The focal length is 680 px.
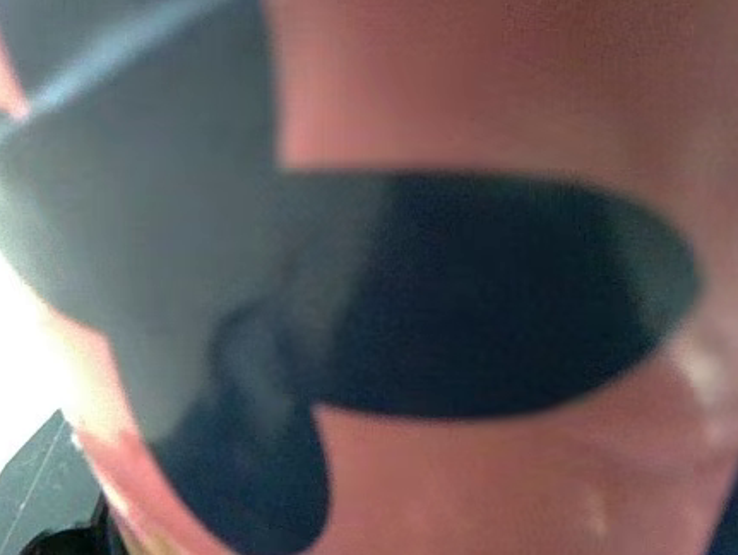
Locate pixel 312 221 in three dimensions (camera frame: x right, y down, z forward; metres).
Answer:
(-0.004, -0.004, 0.045)

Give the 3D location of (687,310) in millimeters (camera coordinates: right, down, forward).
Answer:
(23, 2, 48)

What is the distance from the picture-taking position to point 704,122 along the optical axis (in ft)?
0.137

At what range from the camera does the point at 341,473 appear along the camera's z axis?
0.176 feet

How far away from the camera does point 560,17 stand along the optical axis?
0.127 ft

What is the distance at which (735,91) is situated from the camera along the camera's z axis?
0.042m

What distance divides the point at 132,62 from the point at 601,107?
3.0 cm

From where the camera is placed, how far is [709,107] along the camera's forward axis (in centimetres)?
4.1

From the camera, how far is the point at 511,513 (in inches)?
2.13

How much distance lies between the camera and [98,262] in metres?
0.052

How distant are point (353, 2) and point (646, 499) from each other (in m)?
0.044

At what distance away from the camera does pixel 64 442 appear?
0.226ft

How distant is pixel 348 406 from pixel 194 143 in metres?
0.022

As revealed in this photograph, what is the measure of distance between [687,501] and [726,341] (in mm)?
15

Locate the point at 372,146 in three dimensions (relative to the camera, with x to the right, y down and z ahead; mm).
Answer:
(0, -8, 42)

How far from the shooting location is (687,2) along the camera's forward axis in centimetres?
3.9

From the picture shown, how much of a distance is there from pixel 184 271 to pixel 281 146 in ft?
0.042
